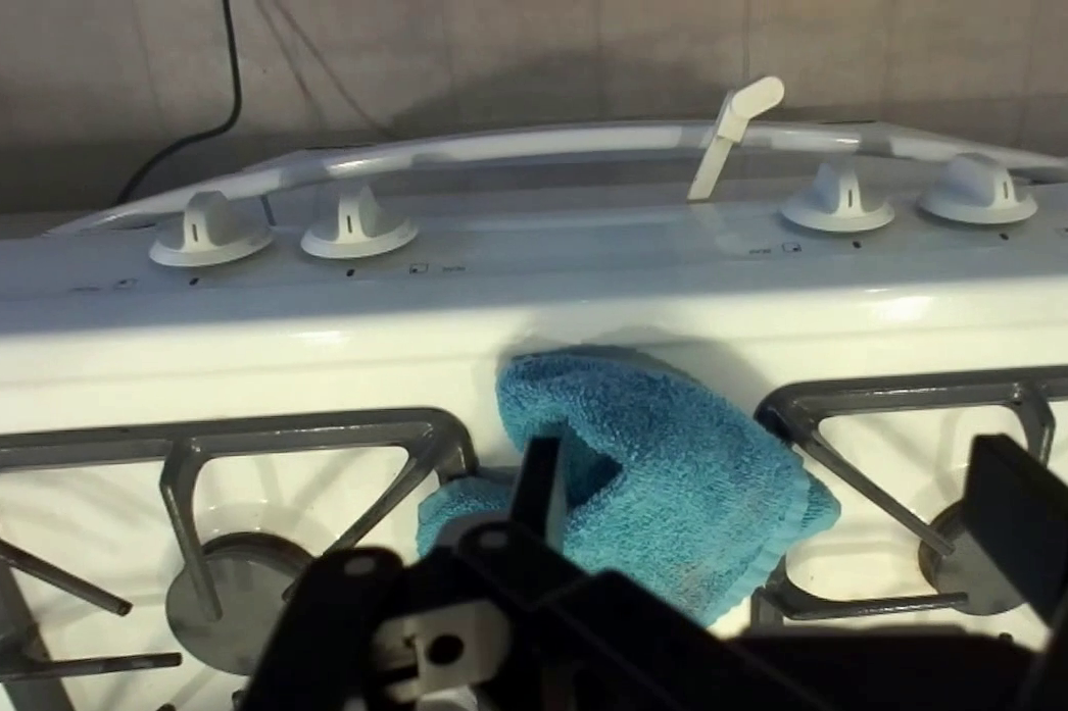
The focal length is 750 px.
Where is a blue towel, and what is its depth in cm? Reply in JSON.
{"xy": [696, 498], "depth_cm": 28.7}
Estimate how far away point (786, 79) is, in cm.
114.1
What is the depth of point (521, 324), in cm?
34.1
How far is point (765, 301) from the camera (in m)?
0.341
